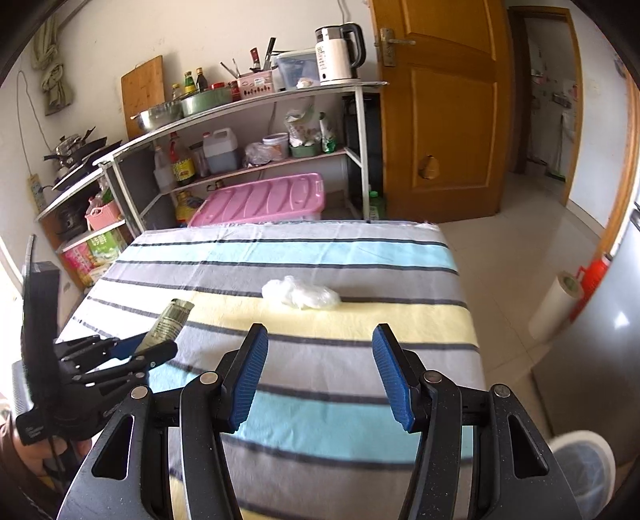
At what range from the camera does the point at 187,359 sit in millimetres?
209

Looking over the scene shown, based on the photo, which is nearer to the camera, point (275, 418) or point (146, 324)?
point (275, 418)

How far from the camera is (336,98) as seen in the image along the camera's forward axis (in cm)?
102.7

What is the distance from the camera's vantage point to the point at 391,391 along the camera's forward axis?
3.33 inches

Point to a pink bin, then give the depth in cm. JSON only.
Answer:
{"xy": [264, 200], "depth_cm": 91.1}

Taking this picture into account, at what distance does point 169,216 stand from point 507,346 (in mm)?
1672

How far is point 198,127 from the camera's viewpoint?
992 mm

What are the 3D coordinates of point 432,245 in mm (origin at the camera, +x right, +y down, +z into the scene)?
(148, -30, 295)

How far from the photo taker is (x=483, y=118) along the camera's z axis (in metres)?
0.836

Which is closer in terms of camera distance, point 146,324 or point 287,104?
point 146,324

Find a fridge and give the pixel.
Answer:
(616, 320)

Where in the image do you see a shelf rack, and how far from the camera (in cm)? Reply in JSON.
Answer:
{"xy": [250, 101], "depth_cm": 64.1}

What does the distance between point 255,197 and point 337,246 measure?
2.394 ft

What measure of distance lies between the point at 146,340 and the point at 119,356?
35 mm

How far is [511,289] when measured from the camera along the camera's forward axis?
2.659 feet

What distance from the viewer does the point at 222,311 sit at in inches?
10.00

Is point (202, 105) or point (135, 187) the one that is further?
point (135, 187)

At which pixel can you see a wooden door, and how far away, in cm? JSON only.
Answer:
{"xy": [440, 104], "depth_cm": 80.5}

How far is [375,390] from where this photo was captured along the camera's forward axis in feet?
0.563

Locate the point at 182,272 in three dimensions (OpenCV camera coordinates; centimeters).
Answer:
(-19.7, 0.4, 31.8)

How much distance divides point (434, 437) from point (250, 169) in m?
1.199
